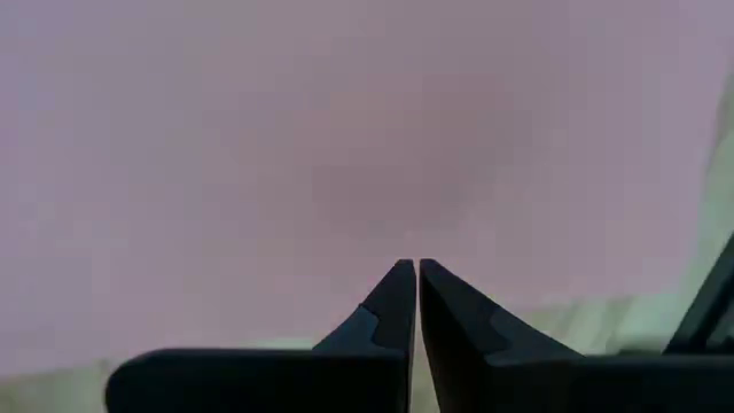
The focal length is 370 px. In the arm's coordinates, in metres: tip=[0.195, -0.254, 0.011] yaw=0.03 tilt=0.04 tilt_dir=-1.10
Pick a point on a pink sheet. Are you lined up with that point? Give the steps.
Pink sheet: pixel (343, 137)
Spot straight below the gripper: (398, 239)
Offset right in the image ~ -0.018 m
Offset up in the image ~ 0.037 m
Image right, in the arm's axes = (cos(yaw), sin(yaw)) = (cos(0.03), sin(0.03)) = (1.000, 0.030)
Image up, in the arm's axes = (-sin(yaw), cos(yaw)) = (-0.030, 1.000)
Move = offset right * image right + offset up * image up = -0.018 * (1.000, 0.030) + 0.037 * (-0.030, 1.000) = (-0.019, 0.036) m
Target = tip + move = (0.195, -0.254) + (-0.019, 0.036) = (0.176, -0.218) m
Distance to move = sqrt((-0.019)**2 + 0.036**2) = 0.041 m
Lined up (within 0.02 m)? 0.041 >= 0.02, so no
